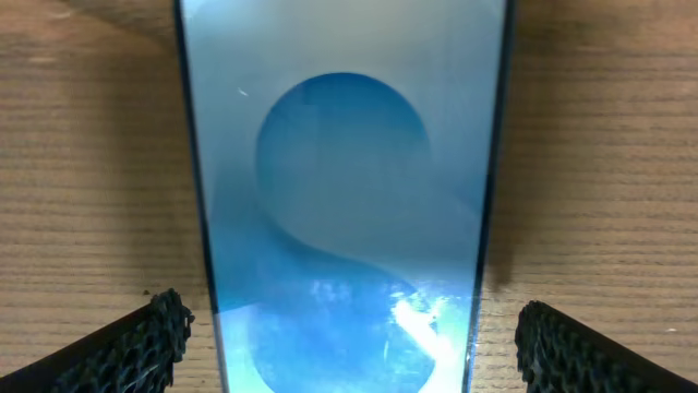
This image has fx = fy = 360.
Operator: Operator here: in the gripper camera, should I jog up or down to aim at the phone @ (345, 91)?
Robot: up
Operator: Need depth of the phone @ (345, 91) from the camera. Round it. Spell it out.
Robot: nine centimetres
